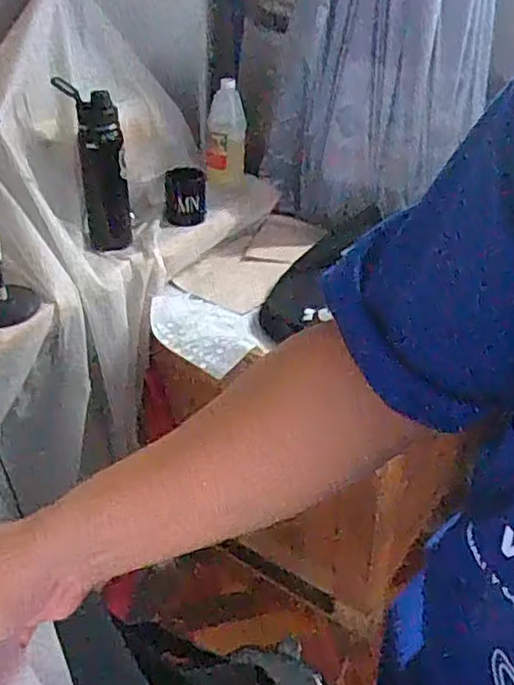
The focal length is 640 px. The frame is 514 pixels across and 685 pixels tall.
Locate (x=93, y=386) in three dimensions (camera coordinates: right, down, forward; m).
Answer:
(-0.314, 0.084, 1.236)

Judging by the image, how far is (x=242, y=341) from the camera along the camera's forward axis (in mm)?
1234

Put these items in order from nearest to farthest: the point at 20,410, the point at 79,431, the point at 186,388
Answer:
the point at 20,410, the point at 79,431, the point at 186,388

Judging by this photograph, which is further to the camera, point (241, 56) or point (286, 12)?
point (286, 12)

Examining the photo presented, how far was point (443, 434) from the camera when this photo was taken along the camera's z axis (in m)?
0.37

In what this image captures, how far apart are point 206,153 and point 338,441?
1.26m

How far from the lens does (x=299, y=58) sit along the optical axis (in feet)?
4.86

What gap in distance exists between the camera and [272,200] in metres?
1.63

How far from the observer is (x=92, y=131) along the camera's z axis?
3.855 feet

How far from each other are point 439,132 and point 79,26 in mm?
825

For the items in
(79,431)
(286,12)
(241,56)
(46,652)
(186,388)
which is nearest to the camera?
(46,652)

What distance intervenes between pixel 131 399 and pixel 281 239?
0.56 m

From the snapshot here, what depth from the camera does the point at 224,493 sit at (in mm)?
393

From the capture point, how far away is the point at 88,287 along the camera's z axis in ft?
3.79

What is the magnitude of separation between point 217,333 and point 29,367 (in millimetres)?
352

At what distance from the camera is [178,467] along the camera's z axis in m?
0.40

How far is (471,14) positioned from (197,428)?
1.31 m

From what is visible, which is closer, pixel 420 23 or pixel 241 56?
pixel 420 23

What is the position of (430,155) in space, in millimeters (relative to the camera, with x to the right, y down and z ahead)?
(407, -440, 1481)

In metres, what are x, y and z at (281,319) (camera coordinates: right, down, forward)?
(0.050, -0.047, 1.288)

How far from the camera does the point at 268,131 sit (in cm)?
161.2

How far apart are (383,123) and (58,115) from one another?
2.375 ft

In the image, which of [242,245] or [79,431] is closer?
[79,431]
